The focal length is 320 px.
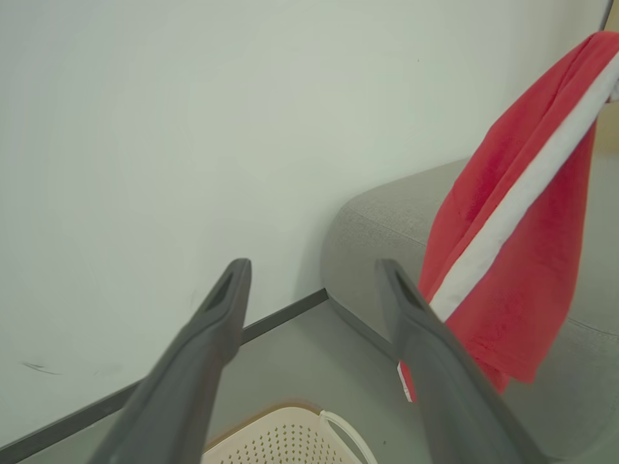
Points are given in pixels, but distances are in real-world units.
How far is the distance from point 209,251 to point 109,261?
0.156 m

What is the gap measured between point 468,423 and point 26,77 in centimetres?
48.5

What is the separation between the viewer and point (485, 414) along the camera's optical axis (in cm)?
6.0

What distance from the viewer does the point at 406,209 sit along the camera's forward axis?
23.15 inches

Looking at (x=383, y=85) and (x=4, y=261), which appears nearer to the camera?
(x=4, y=261)

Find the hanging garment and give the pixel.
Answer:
(507, 225)

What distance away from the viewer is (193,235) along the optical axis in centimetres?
54.8

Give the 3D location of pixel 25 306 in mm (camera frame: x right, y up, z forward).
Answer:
(-390, -103, 436)

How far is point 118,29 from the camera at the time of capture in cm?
36.6

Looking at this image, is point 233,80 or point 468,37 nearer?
point 233,80

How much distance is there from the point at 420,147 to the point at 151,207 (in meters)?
0.669

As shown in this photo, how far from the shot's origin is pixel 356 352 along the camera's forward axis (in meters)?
0.721

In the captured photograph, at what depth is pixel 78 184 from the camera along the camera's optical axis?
16.28 inches

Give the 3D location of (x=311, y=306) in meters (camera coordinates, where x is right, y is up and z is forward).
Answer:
(0.006, -0.196, 0.840)

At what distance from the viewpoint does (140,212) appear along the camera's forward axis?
1.569ft

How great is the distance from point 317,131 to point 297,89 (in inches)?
3.65

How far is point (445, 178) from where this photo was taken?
0.713 metres

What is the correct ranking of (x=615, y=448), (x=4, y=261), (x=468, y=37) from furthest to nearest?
(x=468, y=37), (x=615, y=448), (x=4, y=261)
